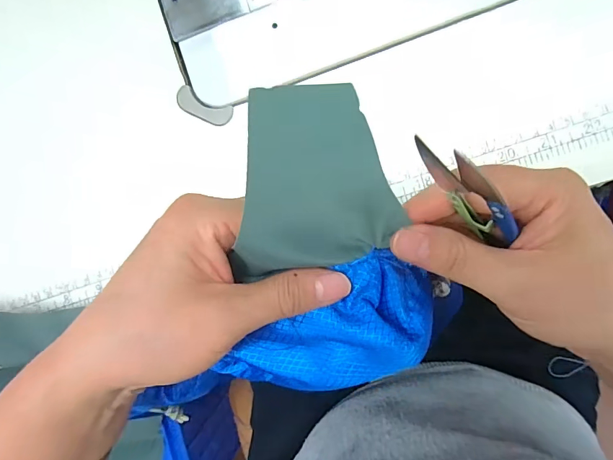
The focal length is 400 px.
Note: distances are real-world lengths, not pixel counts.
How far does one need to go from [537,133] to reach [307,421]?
0.322 metres

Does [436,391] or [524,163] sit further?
[436,391]

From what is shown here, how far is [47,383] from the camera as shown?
6.37 inches

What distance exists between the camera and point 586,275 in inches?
6.52

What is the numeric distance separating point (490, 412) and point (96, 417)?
270 mm

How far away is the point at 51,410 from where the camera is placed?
0.548 ft

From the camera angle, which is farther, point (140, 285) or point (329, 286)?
point (329, 286)

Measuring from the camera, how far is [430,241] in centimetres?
18.0

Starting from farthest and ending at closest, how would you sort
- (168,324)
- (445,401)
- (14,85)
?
(14,85) > (445,401) > (168,324)

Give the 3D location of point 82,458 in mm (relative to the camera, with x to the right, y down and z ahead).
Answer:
(-103, 106, 187)

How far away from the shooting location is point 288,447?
1.326ft

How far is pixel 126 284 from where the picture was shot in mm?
160

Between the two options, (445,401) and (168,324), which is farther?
(445,401)

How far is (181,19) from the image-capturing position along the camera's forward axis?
27.5cm

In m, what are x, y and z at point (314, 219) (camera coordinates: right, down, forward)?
(0.003, -0.004, 0.173)

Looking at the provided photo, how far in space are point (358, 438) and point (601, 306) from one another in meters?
0.201

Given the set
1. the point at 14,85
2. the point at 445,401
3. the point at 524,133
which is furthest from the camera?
the point at 14,85

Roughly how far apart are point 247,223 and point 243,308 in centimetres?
3.5

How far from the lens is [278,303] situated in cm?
17.2

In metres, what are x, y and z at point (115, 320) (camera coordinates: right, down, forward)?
(-0.073, 0.035, 0.155)

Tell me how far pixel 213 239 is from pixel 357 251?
0.064m

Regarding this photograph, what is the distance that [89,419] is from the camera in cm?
17.6

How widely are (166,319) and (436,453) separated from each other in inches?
7.63
